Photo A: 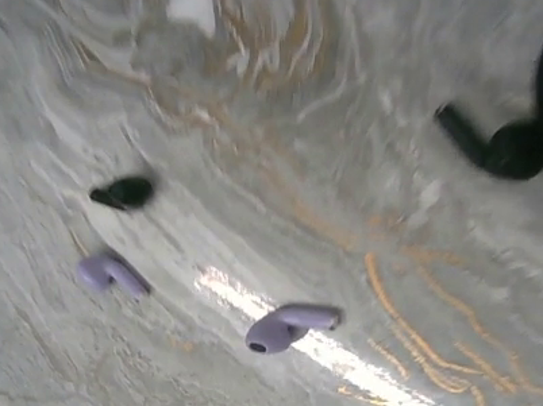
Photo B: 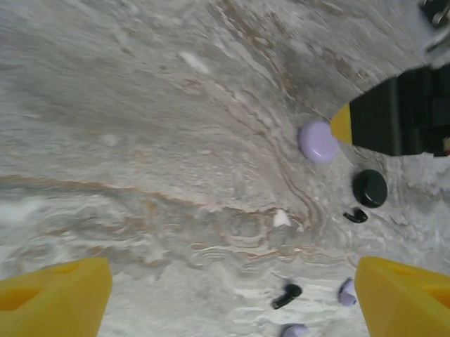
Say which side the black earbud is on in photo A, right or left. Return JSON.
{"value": "left"}
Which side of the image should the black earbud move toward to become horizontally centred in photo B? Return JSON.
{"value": "left"}
